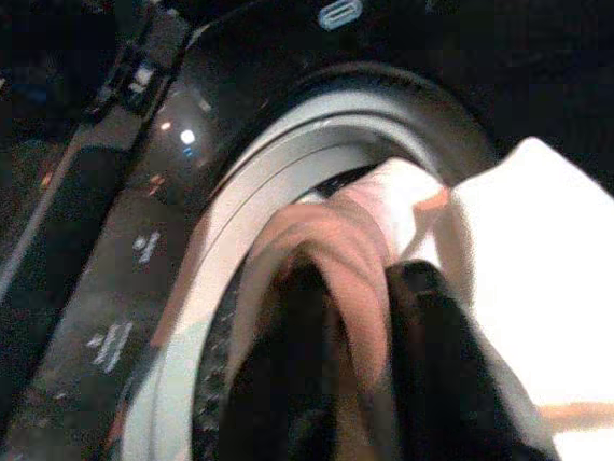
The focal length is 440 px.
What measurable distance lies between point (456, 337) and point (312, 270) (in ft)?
0.088

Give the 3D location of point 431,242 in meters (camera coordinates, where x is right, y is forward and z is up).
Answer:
(0.032, 0.110, -0.003)

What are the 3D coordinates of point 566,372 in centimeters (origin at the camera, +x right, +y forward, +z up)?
(5.2, 8.5, -2.8)

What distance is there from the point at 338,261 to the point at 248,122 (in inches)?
15.69

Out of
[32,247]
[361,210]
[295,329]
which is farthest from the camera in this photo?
[32,247]

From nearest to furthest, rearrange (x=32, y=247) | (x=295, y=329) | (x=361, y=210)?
1. (x=295, y=329)
2. (x=361, y=210)
3. (x=32, y=247)

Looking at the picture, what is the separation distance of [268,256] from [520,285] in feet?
0.189

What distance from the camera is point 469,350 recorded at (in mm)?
64

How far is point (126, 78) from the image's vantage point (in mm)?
401

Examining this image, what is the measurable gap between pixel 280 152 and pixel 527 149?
1.063 feet

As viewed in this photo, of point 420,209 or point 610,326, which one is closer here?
point 610,326

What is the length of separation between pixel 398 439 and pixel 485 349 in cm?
2.1

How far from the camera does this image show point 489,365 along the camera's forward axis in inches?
2.46

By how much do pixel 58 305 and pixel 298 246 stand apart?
0.385 meters

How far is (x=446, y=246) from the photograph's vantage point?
108 mm

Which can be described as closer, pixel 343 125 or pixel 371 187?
pixel 371 187

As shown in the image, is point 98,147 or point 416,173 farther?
point 98,147

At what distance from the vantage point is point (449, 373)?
6.2 cm

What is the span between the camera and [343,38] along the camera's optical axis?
1.276ft

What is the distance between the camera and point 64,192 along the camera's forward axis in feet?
1.212

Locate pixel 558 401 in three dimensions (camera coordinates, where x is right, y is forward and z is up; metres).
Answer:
(0.049, 0.082, -0.033)

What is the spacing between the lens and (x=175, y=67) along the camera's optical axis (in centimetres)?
43.8

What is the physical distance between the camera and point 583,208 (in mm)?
107
